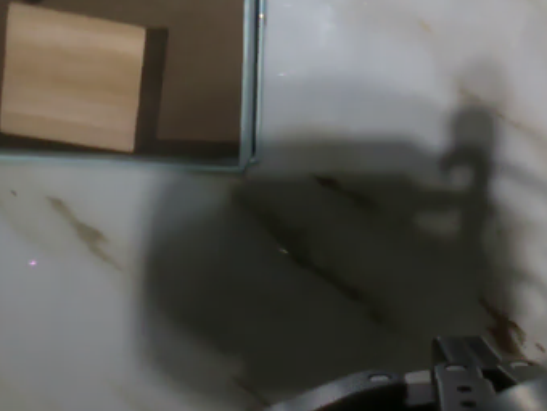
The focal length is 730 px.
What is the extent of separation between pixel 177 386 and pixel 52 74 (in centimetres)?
20.3

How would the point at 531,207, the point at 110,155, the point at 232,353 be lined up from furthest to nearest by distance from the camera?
the point at 232,353
the point at 531,207
the point at 110,155

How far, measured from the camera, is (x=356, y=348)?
1.438ft

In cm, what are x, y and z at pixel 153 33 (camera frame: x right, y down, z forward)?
(-5.7, -8.2, 35.3)

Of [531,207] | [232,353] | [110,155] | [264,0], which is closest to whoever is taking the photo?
[110,155]

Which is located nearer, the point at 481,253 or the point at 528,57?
the point at 528,57

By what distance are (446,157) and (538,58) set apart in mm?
74

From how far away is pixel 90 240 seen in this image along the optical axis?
1.399 feet

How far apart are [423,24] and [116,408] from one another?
0.947 feet

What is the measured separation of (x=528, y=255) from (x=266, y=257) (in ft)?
0.51

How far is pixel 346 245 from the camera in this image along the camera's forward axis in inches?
16.65

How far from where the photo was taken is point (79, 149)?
0.35 m

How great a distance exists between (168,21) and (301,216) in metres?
0.13

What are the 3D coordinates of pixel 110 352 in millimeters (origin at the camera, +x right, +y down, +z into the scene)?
(-96, 86, 443)

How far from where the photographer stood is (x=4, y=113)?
0.34 m

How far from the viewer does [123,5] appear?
39.0cm

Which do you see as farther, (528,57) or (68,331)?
(68,331)

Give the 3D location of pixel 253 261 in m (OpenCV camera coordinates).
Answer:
(-0.012, 0.033, 0.427)

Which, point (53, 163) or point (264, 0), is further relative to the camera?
point (53, 163)

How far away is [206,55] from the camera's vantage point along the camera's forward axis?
0.40m

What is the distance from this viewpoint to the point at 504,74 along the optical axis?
1.302ft

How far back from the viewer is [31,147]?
0.35m
